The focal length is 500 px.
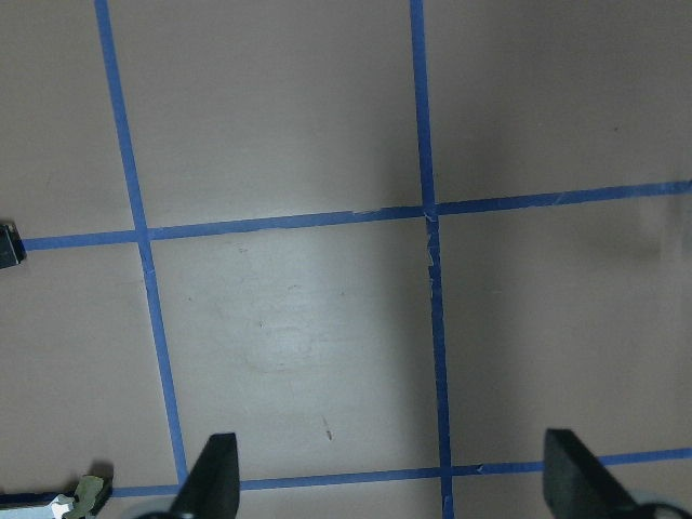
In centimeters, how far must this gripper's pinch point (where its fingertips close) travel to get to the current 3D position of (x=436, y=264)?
26.9

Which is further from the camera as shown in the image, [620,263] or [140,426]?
[140,426]

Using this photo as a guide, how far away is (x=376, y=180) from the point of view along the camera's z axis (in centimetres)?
40.4

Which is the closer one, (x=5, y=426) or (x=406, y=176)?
(x=406, y=176)

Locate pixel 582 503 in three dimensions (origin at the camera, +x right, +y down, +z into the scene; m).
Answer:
(0.056, 0.059, 0.121)

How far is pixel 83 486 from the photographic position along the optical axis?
44.3cm

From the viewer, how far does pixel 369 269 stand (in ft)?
1.373

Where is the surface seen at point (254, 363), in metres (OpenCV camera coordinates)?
(-0.084, 0.092, 0.437)

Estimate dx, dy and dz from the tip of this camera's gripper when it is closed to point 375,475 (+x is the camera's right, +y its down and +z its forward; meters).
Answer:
(0.011, 0.139, 0.295)

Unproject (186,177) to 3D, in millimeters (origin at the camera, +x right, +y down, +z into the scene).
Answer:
(-133, -65, 405)

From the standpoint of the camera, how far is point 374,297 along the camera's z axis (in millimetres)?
424

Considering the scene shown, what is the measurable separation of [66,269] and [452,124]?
13.43 inches

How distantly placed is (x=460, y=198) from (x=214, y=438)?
310 millimetres

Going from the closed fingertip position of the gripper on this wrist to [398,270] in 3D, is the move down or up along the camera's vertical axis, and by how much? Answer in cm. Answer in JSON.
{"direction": "up", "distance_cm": 4.8}

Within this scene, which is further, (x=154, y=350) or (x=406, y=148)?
(x=154, y=350)

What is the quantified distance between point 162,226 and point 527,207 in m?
0.299

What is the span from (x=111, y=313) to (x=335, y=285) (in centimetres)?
19.4

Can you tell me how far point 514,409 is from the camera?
17.41 inches

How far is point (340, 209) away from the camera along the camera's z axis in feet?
1.341

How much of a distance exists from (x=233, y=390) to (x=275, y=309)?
85mm

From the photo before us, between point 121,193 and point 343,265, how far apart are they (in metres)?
0.191

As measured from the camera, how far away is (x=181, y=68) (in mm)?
388

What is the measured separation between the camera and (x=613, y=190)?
0.403 m

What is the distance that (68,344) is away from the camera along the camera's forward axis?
1.428ft

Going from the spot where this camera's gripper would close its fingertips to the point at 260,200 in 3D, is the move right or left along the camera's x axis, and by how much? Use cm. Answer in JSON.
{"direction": "left", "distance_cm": 8.6}
